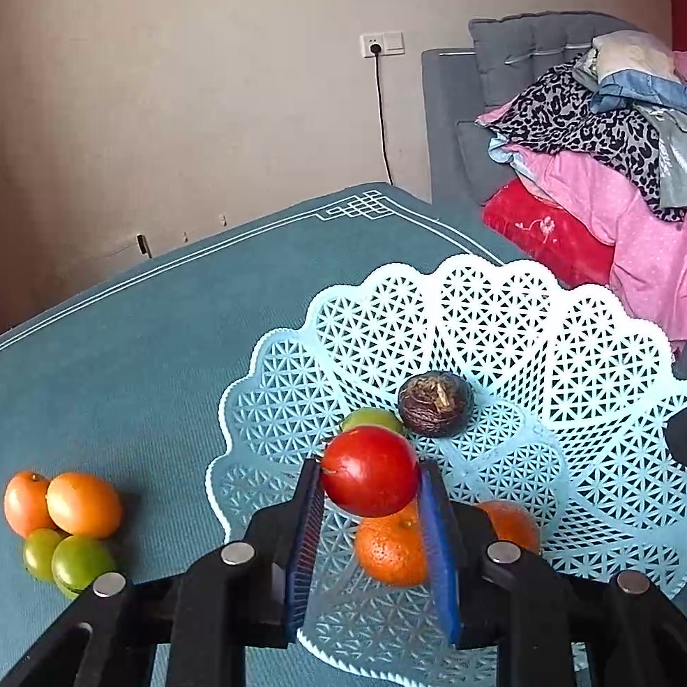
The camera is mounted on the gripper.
Q1. If we want the green tomato at (x=40, y=546) and the dark passion fruit at (x=435, y=401) less likely to touch, which way should the green tomato at (x=40, y=546) be nudged sideways in the picture, left or right?
A1. Left

Q2. A rangefinder aimed at the dark passion fruit at (x=435, y=401) accidentally measured the red tomato at (x=370, y=467) instead. Is the resulting reading for the dark passion fruit at (x=435, y=401) too low or too high?
A2. Too low

Q3. Would the centre of the photo get closer to the pale blue lattice basket at (x=575, y=385) if the pale blue lattice basket at (x=575, y=385) were nudged slightly leftward?
A3. Yes

Q4. From the viewpoint of someone standing in front of the camera but facing away from the lens, on which side, left or right, does the dark passion fruit at (x=435, y=401) sit relative to the green tomato at (x=40, y=546)?
A4. Right

